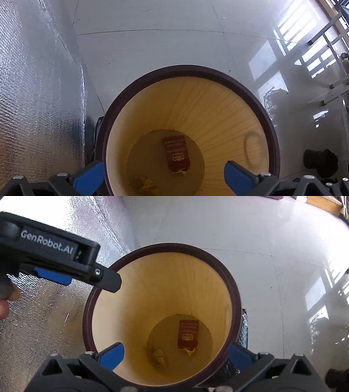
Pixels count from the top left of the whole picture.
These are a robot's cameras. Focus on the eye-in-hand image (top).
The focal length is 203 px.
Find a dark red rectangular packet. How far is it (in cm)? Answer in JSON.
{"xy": [176, 154], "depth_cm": 46.9}
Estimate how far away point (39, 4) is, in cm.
20.8
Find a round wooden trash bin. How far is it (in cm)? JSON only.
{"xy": [219, 114], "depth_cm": 33.3}
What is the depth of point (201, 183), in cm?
46.8
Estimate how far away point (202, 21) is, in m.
1.000
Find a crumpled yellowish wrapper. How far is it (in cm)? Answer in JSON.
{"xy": [146, 186], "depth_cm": 44.6}
